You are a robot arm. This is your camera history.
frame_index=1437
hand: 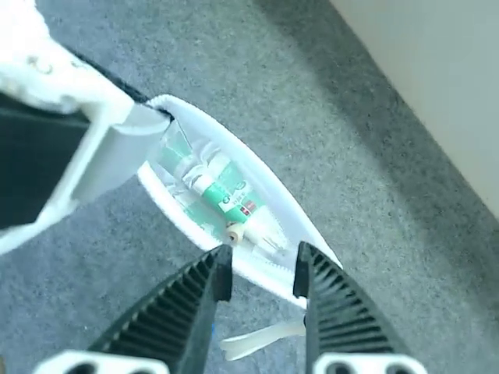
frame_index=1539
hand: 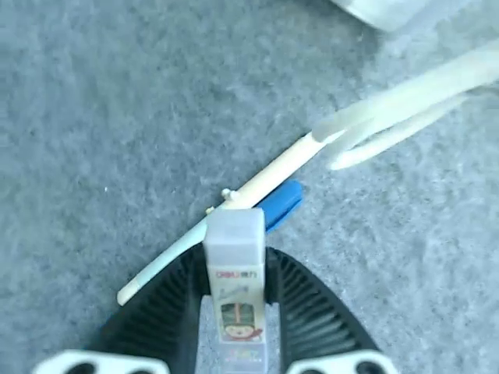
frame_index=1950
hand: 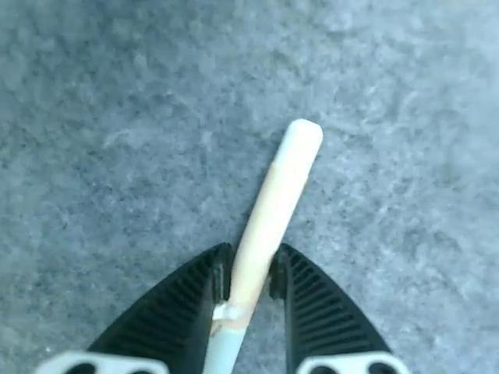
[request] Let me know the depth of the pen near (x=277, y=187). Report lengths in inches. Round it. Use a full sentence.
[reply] In camera coordinates, the pen near (x=277, y=187) has a depth of 4 in.
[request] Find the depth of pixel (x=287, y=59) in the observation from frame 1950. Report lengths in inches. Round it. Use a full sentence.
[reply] As far as I can tell, pixel (x=287, y=59) in the observation from frame 1950 is 4 in from the camera.
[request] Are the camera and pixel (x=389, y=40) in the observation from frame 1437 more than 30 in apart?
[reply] nope
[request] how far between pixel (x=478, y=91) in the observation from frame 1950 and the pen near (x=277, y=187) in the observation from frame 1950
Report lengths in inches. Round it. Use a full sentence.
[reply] Pixel (x=478, y=91) in the observation from frame 1950 and the pen near (x=277, y=187) in the observation from frame 1950 are 3 in apart.
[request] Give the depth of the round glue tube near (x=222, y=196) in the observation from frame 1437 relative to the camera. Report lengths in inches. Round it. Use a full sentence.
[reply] The round glue tube near (x=222, y=196) in the observation from frame 1437 is at a depth of 7 in.
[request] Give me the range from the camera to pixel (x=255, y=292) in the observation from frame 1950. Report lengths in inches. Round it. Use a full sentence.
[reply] The camera depth at pixel (x=255, y=292) in the observation from frame 1950 is 5 in.
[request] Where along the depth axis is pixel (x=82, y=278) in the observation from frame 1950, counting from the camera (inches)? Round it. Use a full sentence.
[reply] The camera is separated from pixel (x=82, y=278) in the observation from frame 1950 by 5 in.
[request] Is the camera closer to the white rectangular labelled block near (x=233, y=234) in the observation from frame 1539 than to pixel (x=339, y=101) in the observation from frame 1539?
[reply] yep
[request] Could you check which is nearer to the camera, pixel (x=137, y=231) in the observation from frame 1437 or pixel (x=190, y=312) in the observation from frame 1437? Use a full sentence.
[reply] From the camera's viewpoint, the closer of pixel (x=137, y=231) in the observation from frame 1437 and pixel (x=190, y=312) in the observation from frame 1437 is pixel (x=190, y=312) in the observation from frame 1437.
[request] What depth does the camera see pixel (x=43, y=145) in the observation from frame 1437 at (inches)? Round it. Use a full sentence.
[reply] The range from the camera to pixel (x=43, y=145) in the observation from frame 1437 is 3 in.
